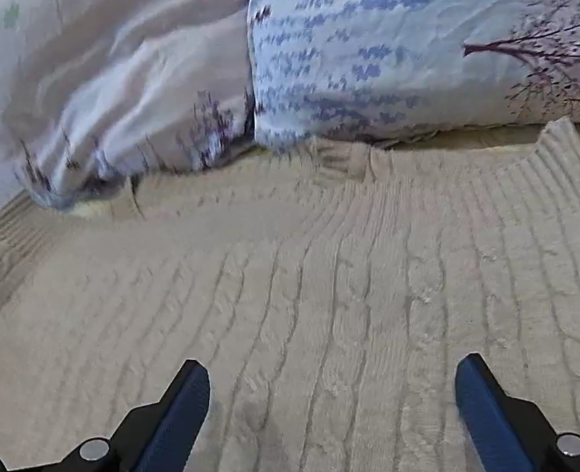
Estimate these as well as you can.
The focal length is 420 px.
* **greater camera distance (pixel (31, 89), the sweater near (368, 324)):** pixel (31, 89)
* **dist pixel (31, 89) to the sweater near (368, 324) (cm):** 35.2
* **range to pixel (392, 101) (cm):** 23.0
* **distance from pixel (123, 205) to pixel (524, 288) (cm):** 29.3
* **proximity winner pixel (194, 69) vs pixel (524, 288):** pixel (524, 288)
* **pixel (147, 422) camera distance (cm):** 8.5
